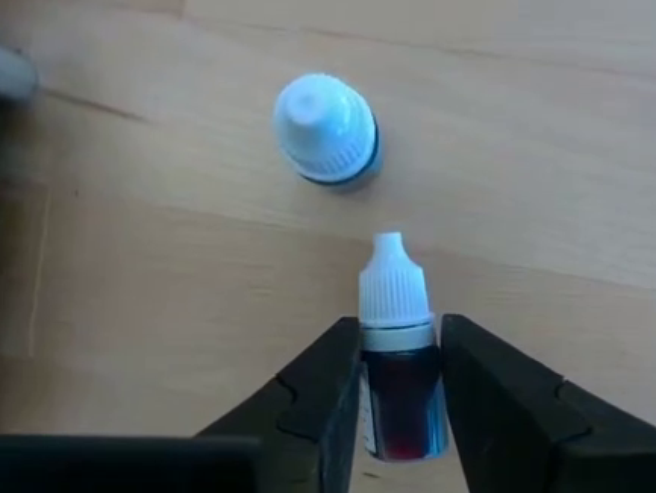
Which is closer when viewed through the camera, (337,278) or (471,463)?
(471,463)

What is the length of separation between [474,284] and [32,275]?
0.11 meters

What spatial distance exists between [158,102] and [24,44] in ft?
0.13

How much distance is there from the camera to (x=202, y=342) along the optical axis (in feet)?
0.41

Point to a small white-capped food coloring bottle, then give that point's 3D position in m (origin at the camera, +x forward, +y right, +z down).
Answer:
(400, 370), at (0.101, 0.015, 0.026)

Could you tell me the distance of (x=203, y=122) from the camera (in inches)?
4.77

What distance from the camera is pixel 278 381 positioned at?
0.07 m

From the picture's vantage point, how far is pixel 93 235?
0.13 meters

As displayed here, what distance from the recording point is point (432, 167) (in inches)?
4.50

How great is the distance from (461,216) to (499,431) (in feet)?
0.18

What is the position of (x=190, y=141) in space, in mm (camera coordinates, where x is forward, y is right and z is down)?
(122, -34, -26)

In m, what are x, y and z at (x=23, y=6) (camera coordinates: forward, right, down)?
(0.126, -0.077, -0.061)

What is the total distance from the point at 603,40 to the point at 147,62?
10.7 centimetres

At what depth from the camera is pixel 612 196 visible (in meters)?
0.11

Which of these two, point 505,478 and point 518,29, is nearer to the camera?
point 505,478

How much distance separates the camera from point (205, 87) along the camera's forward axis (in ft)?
0.40

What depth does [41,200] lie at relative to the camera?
5.02 inches
